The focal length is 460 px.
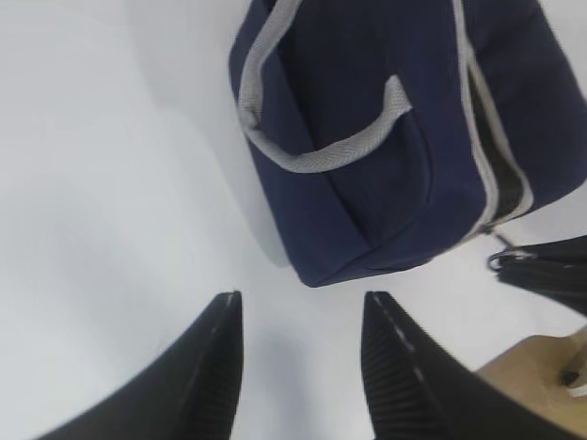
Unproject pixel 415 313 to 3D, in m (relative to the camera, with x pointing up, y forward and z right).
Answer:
(-0.092, 0.458, 0.119)

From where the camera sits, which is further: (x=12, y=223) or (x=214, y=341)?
(x=12, y=223)

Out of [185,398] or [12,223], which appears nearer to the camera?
[185,398]

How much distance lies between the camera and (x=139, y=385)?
7.8 centimetres

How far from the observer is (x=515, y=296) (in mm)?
494

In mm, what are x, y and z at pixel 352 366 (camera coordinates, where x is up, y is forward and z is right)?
(-135, 434, 54)

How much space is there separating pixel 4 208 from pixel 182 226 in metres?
0.140

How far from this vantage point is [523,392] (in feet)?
4.586

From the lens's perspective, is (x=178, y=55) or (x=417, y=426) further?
(x=178, y=55)

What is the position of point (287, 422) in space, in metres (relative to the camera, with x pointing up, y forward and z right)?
(-0.176, 0.413, -0.005)

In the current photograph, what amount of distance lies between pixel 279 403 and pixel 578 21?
1.864 feet

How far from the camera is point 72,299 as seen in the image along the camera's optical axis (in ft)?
1.251

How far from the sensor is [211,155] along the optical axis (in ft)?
1.381

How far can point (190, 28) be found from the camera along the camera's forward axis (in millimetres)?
422

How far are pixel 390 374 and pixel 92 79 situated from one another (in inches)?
15.60

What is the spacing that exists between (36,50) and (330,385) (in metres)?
0.389

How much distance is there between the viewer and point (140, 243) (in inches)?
15.67

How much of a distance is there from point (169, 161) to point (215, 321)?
0.333m

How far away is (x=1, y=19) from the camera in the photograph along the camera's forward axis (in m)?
0.387

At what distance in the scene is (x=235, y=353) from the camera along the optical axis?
108 millimetres

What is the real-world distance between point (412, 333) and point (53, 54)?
0.413 meters
